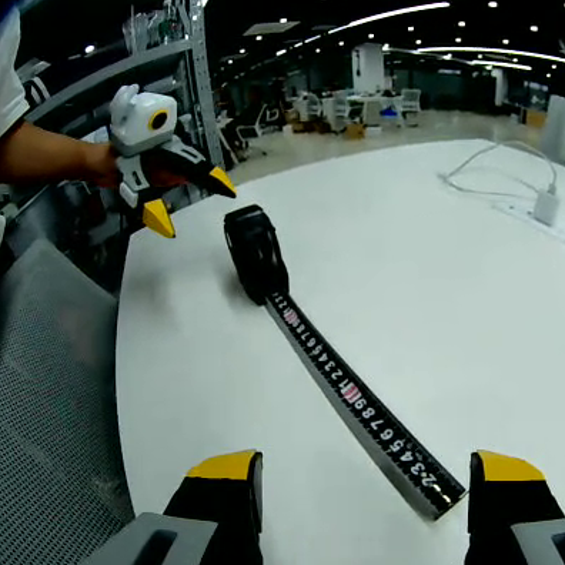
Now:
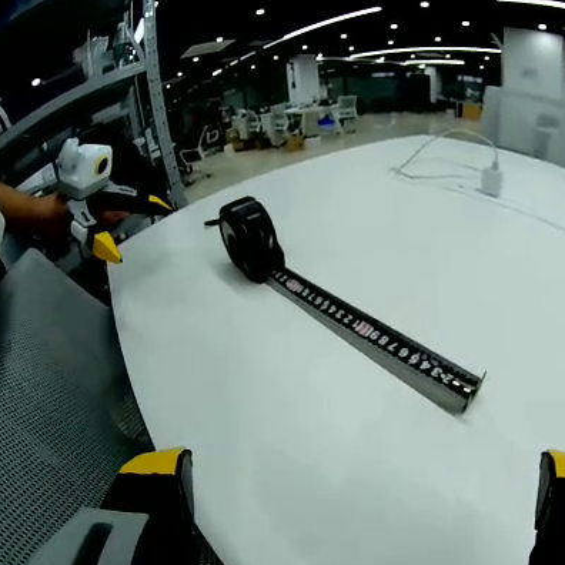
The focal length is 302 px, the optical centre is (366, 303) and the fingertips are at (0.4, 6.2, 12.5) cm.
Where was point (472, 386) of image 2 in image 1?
[453, 496]
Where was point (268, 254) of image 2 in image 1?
[271, 273]
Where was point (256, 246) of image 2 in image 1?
[254, 264]
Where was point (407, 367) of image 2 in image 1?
[385, 454]
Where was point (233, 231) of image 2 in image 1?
[233, 245]
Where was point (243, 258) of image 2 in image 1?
[244, 275]
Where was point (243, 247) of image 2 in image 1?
[242, 263]
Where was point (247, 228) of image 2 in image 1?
[248, 244]
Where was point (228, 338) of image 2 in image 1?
[211, 368]
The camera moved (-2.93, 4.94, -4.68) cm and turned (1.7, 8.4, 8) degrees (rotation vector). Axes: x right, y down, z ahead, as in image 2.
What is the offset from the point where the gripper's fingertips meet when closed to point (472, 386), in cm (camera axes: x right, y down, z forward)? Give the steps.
Match in image 1: (453, 496)
Lens distortion: too large to triangulate
Estimated depth ~ 19.1 cm
Right of the camera ~ 7.2 cm
Down from the camera ~ 5.7 cm
Offset = (right, down, depth) - fingertips = (7.2, 5.7, 19.1) - (0.4, 6.2, 12.5) = (6.8, -0.5, 6.6) cm
Between the fingers? no
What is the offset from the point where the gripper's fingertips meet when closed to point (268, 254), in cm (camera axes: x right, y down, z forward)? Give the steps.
Match in image 1: (271, 273)
Lens distortion: small
With the camera's turn undone = (271, 273) rotated by (-1.7, -8.4, -8) degrees = (217, 298)
Shift in x = 217 - 268 = -51 px
Pixels from centre = 217 - 366 = -149 px
Depth = (focal length * move right - pixels from centre * move ahead) / shift = (302 * (-2.93) - (-149) * (-4.68)) / (-51) = (-884.86 - 697.32) / (-51) = -1582.18 / (-51) = 31.0 cm
Right of the camera ~ -10.4 cm
Down from the camera ~ -5.2 cm
Offset = (right, down, depth) - fingertips = (-10.4, -5.2, 31.0) - (0.4, 6.2, 12.5) = (-10.8, -11.4, 18.5) cm
Between the fingers? no
